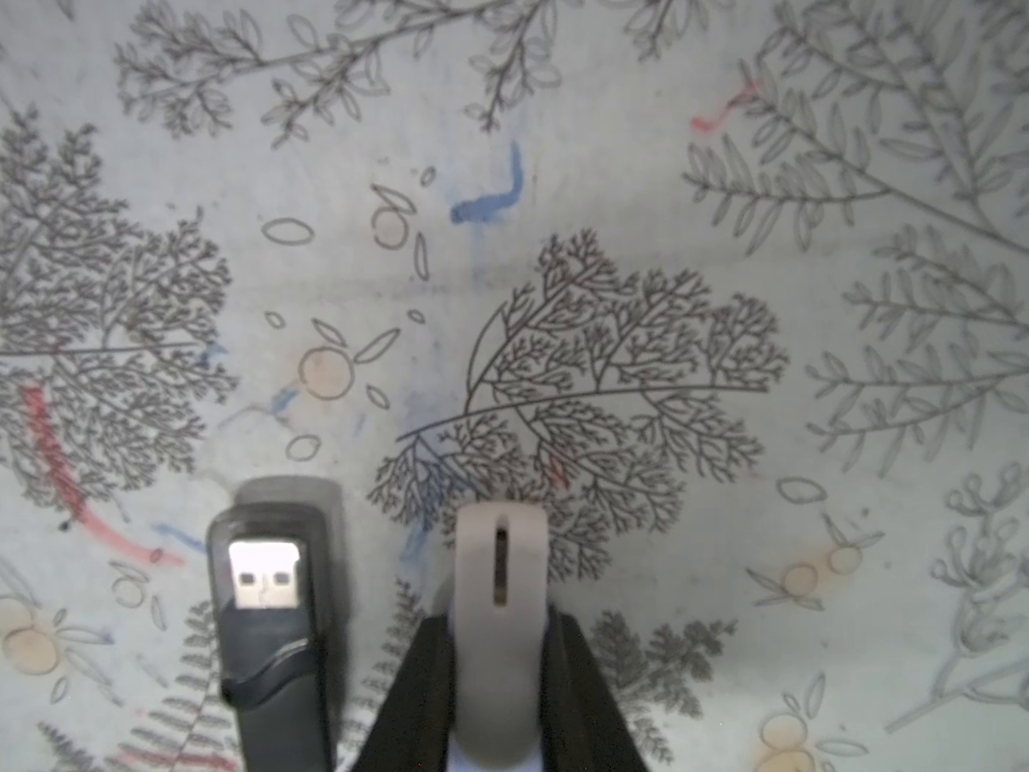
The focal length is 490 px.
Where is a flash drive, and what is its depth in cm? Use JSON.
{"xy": [266, 539], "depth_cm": 8.5}
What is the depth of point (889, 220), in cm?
8.1
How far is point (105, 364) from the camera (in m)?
0.085
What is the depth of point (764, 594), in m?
0.095
